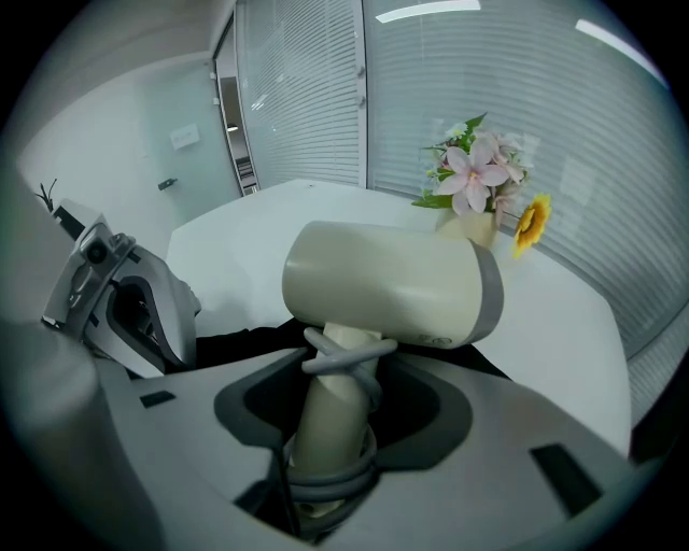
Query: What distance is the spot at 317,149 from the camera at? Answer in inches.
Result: Looks like 22.7 in.
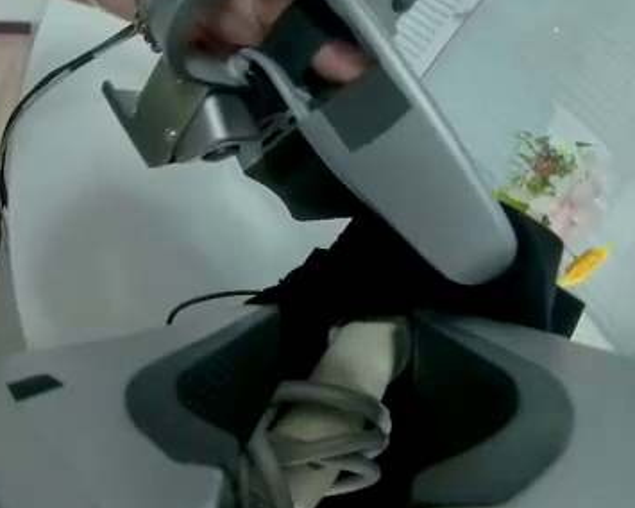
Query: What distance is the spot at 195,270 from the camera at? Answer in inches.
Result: Looks like 7.6 in.
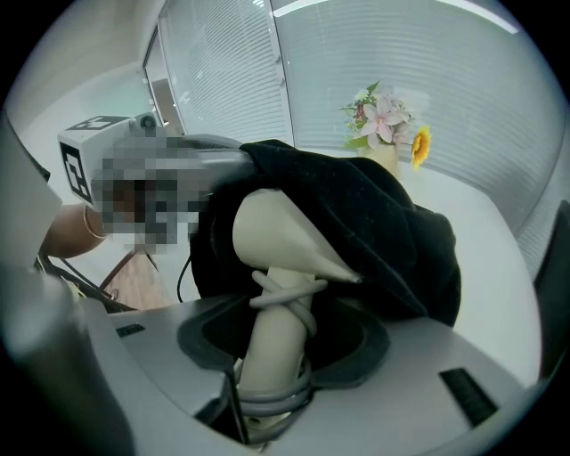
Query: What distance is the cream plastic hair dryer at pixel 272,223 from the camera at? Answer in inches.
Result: Looks like 3.1 in.
